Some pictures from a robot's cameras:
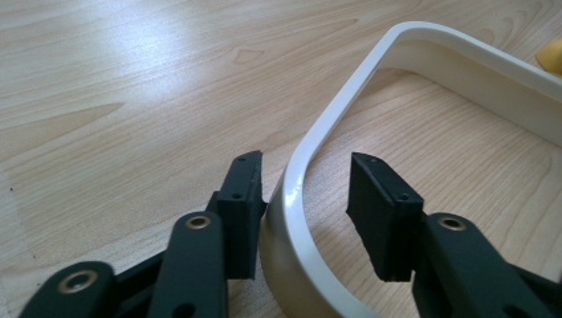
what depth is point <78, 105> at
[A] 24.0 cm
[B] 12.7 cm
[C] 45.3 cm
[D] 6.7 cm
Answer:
B
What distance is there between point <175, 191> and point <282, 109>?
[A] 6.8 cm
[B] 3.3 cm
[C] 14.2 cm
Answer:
A
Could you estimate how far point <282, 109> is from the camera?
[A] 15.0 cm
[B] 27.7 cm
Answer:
A
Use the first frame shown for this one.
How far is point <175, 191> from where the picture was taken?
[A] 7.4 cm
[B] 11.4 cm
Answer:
B
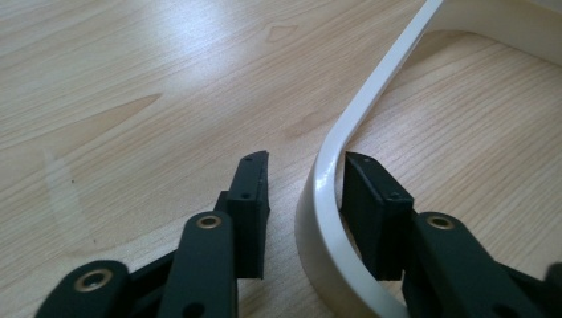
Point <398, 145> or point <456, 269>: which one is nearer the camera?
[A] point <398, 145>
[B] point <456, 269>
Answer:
B
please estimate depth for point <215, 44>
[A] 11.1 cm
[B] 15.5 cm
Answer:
B
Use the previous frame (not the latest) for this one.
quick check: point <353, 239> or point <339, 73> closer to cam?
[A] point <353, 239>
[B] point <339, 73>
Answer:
A
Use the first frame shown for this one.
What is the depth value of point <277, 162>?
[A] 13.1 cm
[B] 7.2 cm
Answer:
A
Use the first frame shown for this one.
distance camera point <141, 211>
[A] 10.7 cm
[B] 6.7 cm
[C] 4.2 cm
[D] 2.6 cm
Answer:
A
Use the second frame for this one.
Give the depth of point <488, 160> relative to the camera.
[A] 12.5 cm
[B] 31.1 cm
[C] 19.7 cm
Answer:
A
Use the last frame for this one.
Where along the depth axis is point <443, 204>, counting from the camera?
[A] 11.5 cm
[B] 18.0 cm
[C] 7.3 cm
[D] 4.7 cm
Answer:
A
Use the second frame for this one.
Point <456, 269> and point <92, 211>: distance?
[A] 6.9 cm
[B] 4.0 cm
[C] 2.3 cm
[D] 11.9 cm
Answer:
D
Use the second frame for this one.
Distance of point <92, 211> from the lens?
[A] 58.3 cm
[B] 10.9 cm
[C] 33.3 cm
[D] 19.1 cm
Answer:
B
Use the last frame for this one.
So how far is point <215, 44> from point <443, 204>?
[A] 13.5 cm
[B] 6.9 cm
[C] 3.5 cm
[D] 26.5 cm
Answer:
A
